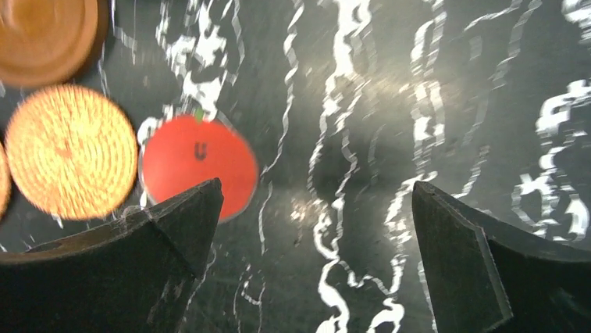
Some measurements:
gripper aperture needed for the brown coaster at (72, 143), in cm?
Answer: 10.0 cm
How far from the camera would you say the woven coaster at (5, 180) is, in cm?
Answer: About 25.3 cm.
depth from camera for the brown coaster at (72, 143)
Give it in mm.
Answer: About 246 mm.
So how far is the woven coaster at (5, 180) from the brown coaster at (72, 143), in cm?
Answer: About 6.3 cm apart.
